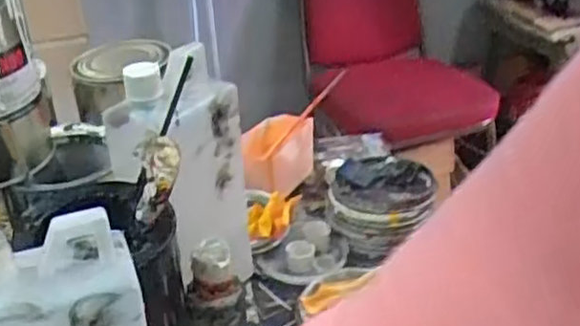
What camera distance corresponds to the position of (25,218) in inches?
19.64

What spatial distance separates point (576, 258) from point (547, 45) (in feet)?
6.143

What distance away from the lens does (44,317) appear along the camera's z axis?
0.369 m

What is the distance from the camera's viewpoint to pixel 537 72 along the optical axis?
1994 millimetres

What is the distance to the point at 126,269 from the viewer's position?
393 mm

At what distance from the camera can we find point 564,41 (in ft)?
6.682

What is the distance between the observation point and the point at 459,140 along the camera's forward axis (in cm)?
194.6

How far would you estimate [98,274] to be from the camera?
15.27 inches

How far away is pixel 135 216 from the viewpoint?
1.637 feet

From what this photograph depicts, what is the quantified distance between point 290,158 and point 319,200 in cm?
5.5

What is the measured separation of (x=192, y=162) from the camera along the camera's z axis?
1.838 ft

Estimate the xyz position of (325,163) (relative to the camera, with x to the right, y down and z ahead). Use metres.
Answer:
(0.042, 0.000, 0.874)

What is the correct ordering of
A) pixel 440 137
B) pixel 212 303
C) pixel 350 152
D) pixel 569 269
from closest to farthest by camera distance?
1. pixel 569 269
2. pixel 212 303
3. pixel 350 152
4. pixel 440 137

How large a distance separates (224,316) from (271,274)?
15.4 cm

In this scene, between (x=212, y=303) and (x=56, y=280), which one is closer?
(x=56, y=280)

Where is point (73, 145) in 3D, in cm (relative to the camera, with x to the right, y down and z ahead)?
(-18.9, -1.5, 62.5)

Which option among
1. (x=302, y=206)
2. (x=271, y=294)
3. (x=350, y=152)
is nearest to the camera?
(x=271, y=294)

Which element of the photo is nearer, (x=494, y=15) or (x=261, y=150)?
(x=261, y=150)

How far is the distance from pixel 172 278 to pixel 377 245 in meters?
0.262

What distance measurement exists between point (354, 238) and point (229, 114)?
0.661 feet

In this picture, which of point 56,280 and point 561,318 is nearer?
point 561,318

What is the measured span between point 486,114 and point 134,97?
4.540 feet

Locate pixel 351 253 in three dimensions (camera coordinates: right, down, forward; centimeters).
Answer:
(5.8, 8.7, 69.9)
